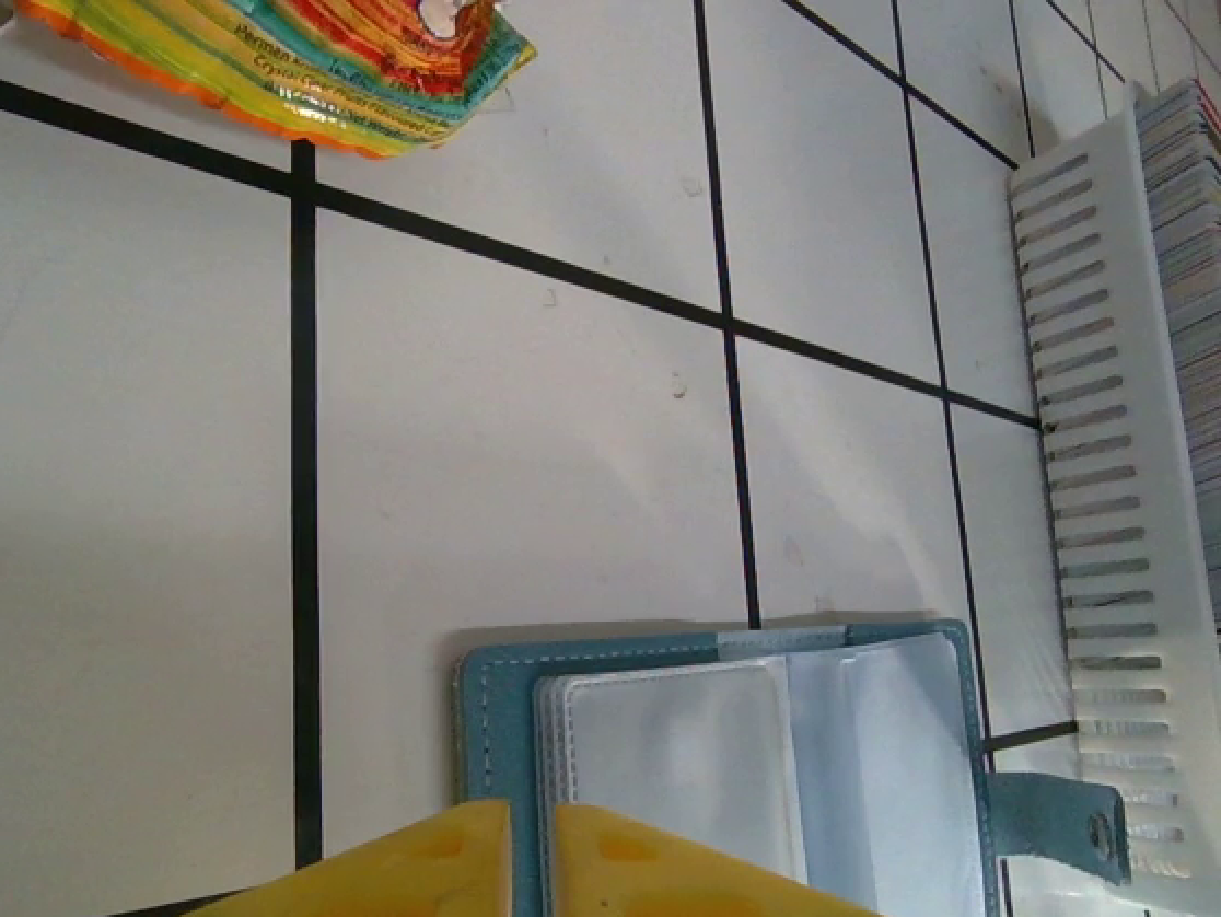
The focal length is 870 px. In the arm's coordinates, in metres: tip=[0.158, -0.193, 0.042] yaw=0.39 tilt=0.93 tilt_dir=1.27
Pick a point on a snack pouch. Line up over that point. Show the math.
Snack pouch: pixel (305, 53)
Going straight down, the gripper lands at: (366, 816)
Gap right in the picture ~ -0.028 m
Gap up in the picture ~ 0.089 m
Picture right, in the arm's axes = (cos(yaw), sin(yaw)) = (cos(0.39), sin(0.39)) = (0.925, 0.380)
Picture up, in the arm's axes = (-sin(yaw), cos(yaw)) = (-0.380, 0.925)
Move = gap right * picture right + gap up * picture up = -0.028 * (0.925, 0.380) + 0.089 * (-0.380, 0.925) = (-0.060, 0.072) m
New position = tip + move = (0.158, -0.193) + (-0.060, 0.072) = (0.098, -0.121) m
Length of the move = sqrt((-0.060)**2 + 0.072**2) = 0.094 m
Lined up to begin with (within 0.02 m)? 0.094 >= 0.02, so no
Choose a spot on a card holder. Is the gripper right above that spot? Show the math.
Card holder: pixel (762, 767)
Going straight down, the gripper lands at: (366, 816)
Gap right in the picture ~ 0.075 m
Gap up in the picture ~ 0.005 m
Picture right, in the arm's axes = (cos(yaw), sin(yaw)) = (cos(0.39), sin(0.39)) = (0.925, 0.380)
Picture up, in the arm's axes = (-sin(yaw), cos(yaw)) = (-0.380, 0.925)
Move = gap right * picture right + gap up * picture up = 0.075 * (0.925, 0.380) + 0.005 * (-0.380, 0.925) = (0.067, 0.033) m
New position = tip + move = (0.158, -0.193) + (0.067, 0.033) = (0.225, -0.160) m
Length of the move = sqrt(0.067**2 + 0.033**2) = 0.075 m
Lined up (within 0.02 m)? 0.075 >= 0.02, so no
